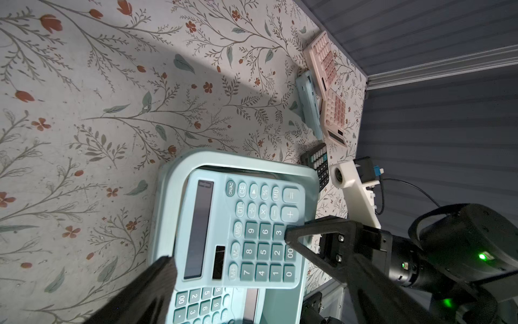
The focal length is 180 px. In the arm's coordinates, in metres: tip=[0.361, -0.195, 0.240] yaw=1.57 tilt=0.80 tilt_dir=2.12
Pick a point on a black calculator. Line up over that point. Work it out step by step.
Black calculator: pixel (313, 159)
Spot straight below the gripper: (188, 212)
Gap right in the picture ≈ 0.353 m
Gap up in the picture ≈ 0.023 m
Picture right, in the arm's axes = (cos(yaw), sin(yaw)) = (cos(1.57), sin(1.57)) = (0.001, 1.000)
Picture up, in the arm's axes = (-sin(yaw), cos(yaw)) = (-1.000, 0.001)
Move = gap right * picture right + gap up * picture up = 0.353 * (0.001, 1.000) + 0.023 * (-1.000, 0.001) = (-0.023, 0.353) m
Target = tip + move = (0.361, -0.195) + (-0.023, 0.353) = (0.338, 0.158) m
Distance to move = sqrt((-0.023)^2 + 0.353^2) = 0.354 m
Lined up already (within 0.02 m)? 0.354 >= 0.02, so no
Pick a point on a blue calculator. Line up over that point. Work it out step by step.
Blue calculator: pixel (238, 213)
Spot straight below the gripper: (188, 212)
Gap right in the picture ≈ 0.050 m
Gap up in the picture ≈ -0.011 m
Picture right, in the arm's axes = (cos(yaw), sin(yaw)) = (cos(1.57), sin(1.57)) = (0.001, 1.000)
Picture up, in the arm's axes = (-sin(yaw), cos(yaw)) = (-1.000, 0.001)
Move = gap right * picture right + gap up * picture up = 0.050 * (0.001, 1.000) + (-0.011) * (-1.000, 0.001) = (0.011, 0.050) m
Target = tip + move = (0.361, -0.195) + (0.011, 0.050) = (0.372, -0.145) m
Distance to move = sqrt(0.011^2 + 0.050^2) = 0.051 m
Lined up already (within 0.02 m)? 0.051 >= 0.02, so no
